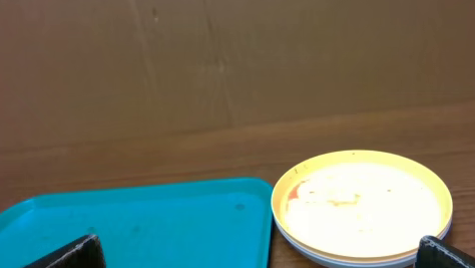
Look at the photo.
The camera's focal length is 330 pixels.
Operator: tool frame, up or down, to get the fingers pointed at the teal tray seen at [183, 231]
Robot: Down.
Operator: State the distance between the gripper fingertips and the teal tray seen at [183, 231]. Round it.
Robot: 32 centimetres.
